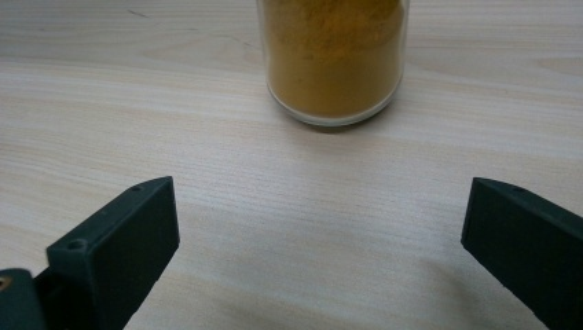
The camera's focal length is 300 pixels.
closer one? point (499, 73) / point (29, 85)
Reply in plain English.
Point (499, 73) is closest.

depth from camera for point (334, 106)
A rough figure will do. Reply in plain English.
Roughly 178mm from the viewpoint.

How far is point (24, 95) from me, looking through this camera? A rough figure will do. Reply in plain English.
Close to 265mm.

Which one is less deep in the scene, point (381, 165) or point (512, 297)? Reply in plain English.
Closer: point (512, 297)

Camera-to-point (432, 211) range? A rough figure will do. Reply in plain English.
It's roughly 154mm from the lens.

